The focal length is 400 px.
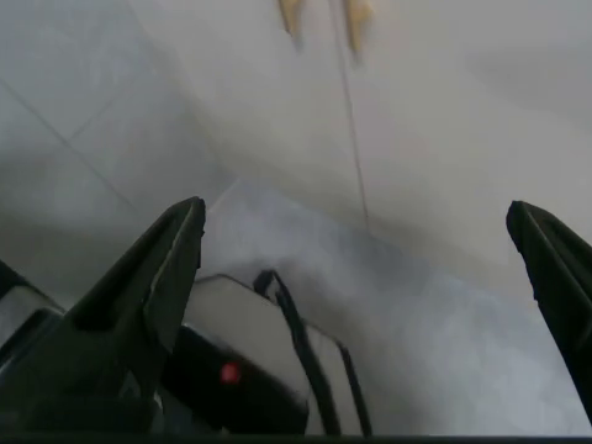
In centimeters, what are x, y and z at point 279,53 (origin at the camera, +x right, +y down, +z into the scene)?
(-1.9, -20.7, 50.0)

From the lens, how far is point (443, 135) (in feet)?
1.434

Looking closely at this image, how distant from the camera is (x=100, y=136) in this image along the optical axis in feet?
2.483

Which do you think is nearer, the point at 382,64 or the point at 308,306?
the point at 382,64

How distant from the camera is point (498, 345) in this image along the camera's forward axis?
0.707 m

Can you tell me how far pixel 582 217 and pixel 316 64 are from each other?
1.118ft

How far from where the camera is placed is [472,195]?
1.613 ft

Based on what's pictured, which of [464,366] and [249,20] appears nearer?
[249,20]

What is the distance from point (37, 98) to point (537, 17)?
2.247 ft

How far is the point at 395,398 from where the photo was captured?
0.728 meters

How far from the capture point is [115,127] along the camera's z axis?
2.532 feet

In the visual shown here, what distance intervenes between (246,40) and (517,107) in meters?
0.337

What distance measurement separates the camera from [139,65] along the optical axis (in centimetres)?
75.3

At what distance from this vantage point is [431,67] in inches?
14.78

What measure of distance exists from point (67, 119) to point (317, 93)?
17.54 inches

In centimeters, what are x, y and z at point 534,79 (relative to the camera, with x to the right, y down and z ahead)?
(19.8, -11.8, 32.0)

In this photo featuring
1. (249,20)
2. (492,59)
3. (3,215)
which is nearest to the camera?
(492,59)

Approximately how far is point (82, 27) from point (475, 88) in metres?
0.606

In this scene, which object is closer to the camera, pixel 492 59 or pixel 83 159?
pixel 492 59

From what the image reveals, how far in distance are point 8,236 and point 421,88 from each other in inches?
28.05

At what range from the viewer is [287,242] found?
3.032 ft

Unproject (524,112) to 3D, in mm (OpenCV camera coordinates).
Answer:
(208, -99, 351)

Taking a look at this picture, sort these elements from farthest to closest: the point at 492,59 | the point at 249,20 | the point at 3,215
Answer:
the point at 3,215, the point at 249,20, the point at 492,59
